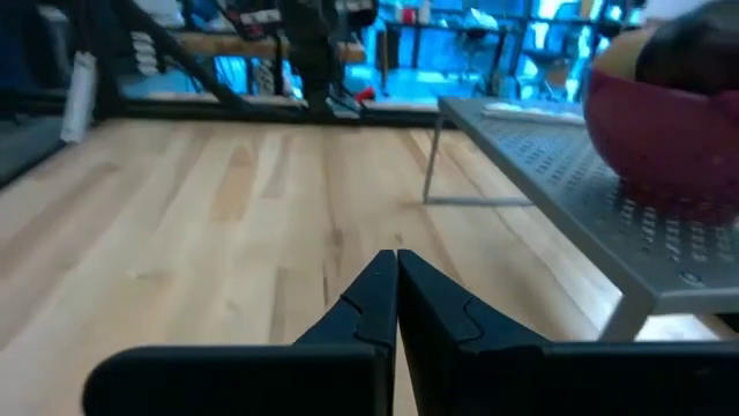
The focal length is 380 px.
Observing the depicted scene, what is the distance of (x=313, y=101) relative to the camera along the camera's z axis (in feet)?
2.30

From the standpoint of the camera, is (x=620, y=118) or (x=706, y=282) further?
(x=620, y=118)

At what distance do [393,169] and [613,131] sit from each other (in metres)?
0.38

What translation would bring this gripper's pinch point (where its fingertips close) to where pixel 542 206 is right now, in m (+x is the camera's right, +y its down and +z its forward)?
(0.098, -0.018, 0.124)

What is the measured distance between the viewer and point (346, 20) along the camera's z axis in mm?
517

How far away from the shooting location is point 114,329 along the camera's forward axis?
0.28m

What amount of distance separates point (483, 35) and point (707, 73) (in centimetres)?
427.6

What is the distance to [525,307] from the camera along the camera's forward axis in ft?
1.10

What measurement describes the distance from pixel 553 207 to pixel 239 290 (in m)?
0.25

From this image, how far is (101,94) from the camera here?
0.63 metres

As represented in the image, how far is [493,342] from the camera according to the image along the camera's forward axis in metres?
0.06

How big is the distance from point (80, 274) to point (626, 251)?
1.321 ft

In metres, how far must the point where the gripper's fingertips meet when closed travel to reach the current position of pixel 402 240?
0.30

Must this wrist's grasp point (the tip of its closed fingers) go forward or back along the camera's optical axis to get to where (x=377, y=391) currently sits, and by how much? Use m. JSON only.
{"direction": "back", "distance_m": 0.073}

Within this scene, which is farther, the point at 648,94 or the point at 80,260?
the point at 80,260

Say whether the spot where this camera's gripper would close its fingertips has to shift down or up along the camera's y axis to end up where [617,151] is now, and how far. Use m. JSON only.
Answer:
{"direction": "up", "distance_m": 0.048}

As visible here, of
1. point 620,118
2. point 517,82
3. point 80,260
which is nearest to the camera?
point 620,118

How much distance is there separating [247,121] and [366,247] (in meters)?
0.42

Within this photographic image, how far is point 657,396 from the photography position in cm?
3.7

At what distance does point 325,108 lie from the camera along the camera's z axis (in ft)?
2.33

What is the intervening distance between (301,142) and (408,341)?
57.2 cm

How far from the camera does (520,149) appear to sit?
29.9cm

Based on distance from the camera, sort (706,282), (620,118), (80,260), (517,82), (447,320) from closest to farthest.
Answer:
(447,320) < (706,282) < (620,118) < (80,260) < (517,82)

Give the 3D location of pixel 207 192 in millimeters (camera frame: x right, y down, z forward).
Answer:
(-198, -16, 463)

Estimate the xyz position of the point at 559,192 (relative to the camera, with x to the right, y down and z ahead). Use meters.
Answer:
(0.119, -0.008, 0.234)

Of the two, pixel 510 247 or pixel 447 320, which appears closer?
pixel 447 320

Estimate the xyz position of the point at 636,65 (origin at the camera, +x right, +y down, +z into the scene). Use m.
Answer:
(0.137, -0.071, 0.190)
